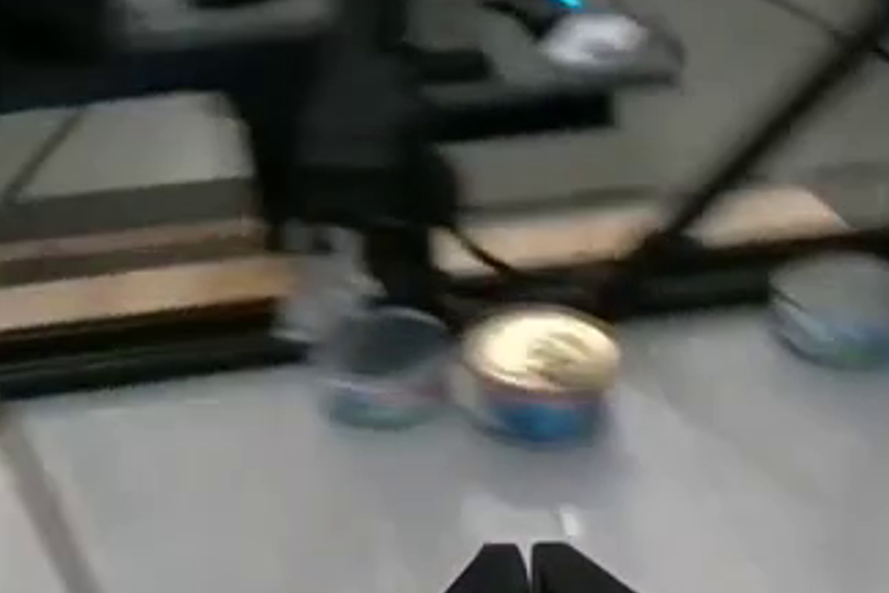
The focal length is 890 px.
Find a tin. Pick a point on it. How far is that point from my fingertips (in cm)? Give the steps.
Where the fingertips would meet: pixel (529, 579), depth ≈ 11.0 cm
Tin: pixel (539, 355), depth ≈ 50.7 cm
Ahead = object depth - fingertip depth = 50.7 - 11.0 = 39.7 cm
Right of the fingertips ≈ 4.2 cm
Down from the fingertips ≈ -5.8 cm
Distance = √(ahead² + right² + down²) = √(39.7² + 4.2² + (-5.8)²) = 40.3 cm
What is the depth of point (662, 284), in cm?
60.5
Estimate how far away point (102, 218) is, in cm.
287.0
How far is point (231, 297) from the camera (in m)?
0.67
